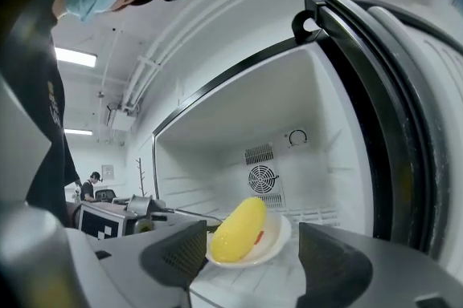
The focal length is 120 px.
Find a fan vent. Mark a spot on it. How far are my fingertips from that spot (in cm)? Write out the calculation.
Where the fingertips would meet: pixel (242, 219), depth ≈ 10.7 cm
Fan vent: pixel (263, 179), depth ≈ 33.9 cm
Forward = object depth - fingertip depth = 33.9 - 10.7 = 23.2 cm
Right of the fingertips ≈ 4.5 cm
Down from the fingertips ≈ -0.5 cm
Total distance = √(forward² + right² + down²) = √(23.2² + 4.5² + (-0.5)²) = 23.6 cm
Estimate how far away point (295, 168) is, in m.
0.30
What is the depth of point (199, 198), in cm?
34.7
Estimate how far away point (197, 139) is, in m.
0.31
